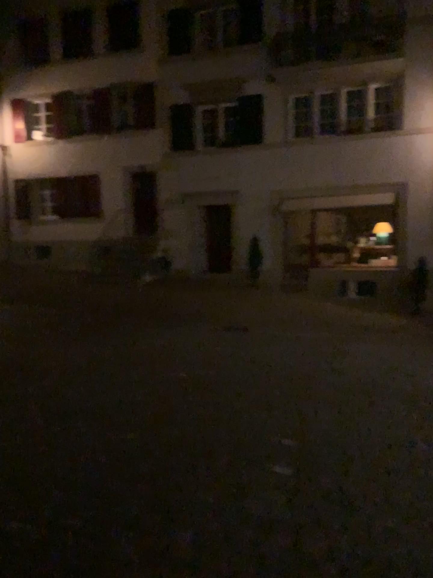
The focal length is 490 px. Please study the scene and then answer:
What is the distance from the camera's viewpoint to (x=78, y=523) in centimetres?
261

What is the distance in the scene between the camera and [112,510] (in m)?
2.74

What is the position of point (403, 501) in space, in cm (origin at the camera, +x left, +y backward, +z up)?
(-117, -302, -135)

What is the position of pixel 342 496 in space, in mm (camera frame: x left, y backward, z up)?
(-790, -3025, -1329)

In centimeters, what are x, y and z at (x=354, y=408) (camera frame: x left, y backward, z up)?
(-131, -461, -119)

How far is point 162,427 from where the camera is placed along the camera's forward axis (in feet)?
13.0

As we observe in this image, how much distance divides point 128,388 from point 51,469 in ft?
5.46

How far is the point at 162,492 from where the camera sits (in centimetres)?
296

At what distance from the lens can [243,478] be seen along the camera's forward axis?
318 cm

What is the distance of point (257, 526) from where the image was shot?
8.74 feet

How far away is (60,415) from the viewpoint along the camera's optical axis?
4035mm

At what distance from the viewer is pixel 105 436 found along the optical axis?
12.2ft

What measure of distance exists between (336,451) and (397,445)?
565mm

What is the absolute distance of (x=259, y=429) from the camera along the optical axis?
4.03m
